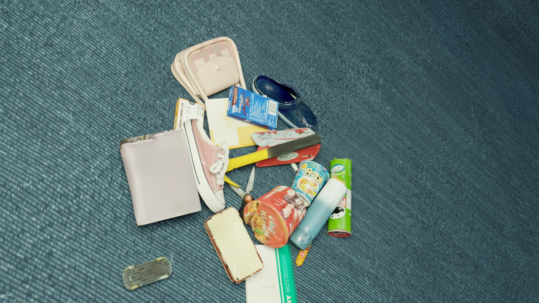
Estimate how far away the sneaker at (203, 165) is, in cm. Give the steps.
Opposite edges: (196, 118), (219, 211)
Actual size across the view ≈ 23.5 cm
Apparent size = √((219 − 196)² + (211 − 118)²) = 96 px
Focal length ≈ 390 px
Depth = focal length × actual size ÷ apparent size = 390 × 23.5 ÷ 96 = 95.5 cm
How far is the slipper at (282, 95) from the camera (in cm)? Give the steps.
Opposite edges: (259, 75), (314, 129)
Actual size across the view ≈ 24.2 cm
Apparent size = √((314 − 259)² + (129 − 75)²) = 77 px
Depth = focal length × actual size ÷ apparent size = 390 × 24.2 ÷ 77 = 122.6 cm
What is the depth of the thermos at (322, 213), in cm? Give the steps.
Opposite edges: (340, 181), (295, 245)
Actual size across the view ≈ 22.1 cm
Apparent size = √((340 − 295)² + (245 − 181)²) = 78 px
Depth = focal length × actual size ÷ apparent size = 390 × 22.1 ÷ 78 = 110.5 cm
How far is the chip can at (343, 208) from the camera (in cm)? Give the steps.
Opposite edges: (340, 158), (338, 237)
Actual size across the view ≈ 23.9 cm
Apparent size = √((340 − 338)² + (237 − 158)²) = 79 px
Depth = focal length × actual size ÷ apparent size = 390 × 23.9 ÷ 79 = 118.0 cm
